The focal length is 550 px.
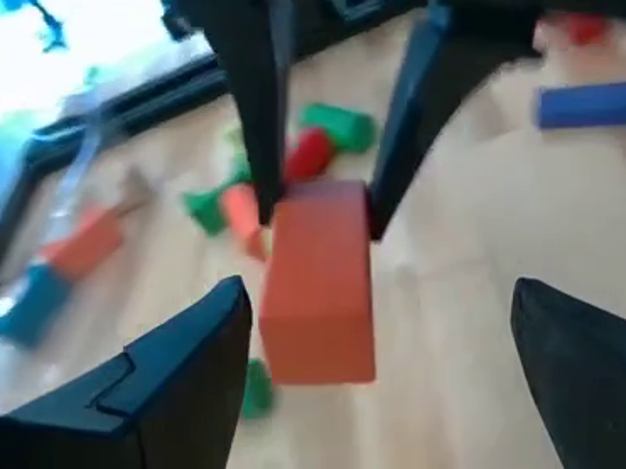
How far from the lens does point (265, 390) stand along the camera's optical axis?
1.015ft

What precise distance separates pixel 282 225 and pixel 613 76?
0.299m

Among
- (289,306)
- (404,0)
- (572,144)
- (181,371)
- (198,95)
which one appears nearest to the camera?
(181,371)

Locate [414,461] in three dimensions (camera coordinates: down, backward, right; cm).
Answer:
(10.6, -25.7, 4.8)

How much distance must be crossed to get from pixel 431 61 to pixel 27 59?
4411mm

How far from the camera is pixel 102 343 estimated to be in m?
0.412

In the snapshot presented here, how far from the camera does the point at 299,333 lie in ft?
0.458

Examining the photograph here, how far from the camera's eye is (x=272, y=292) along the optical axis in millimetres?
143

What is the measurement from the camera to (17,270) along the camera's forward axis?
53.3cm

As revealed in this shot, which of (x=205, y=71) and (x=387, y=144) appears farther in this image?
(x=205, y=71)

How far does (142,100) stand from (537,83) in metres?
0.432

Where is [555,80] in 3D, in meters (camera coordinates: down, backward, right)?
(-0.108, -0.372, 0.170)

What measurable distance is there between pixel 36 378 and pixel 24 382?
0.45 inches

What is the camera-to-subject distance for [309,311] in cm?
13.7

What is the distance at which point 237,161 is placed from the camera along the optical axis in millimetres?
434

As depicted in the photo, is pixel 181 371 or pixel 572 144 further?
pixel 572 144

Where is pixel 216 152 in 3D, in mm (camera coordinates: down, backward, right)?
(-77, -511, -89)

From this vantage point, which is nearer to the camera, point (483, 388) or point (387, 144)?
point (387, 144)

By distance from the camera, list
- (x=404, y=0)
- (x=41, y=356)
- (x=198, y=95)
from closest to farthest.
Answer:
1. (x=41, y=356)
2. (x=404, y=0)
3. (x=198, y=95)

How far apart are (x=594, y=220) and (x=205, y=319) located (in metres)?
0.268

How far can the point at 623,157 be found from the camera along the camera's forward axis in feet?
1.013

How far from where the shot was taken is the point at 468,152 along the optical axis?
0.367m

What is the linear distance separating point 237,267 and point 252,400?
12.4 centimetres
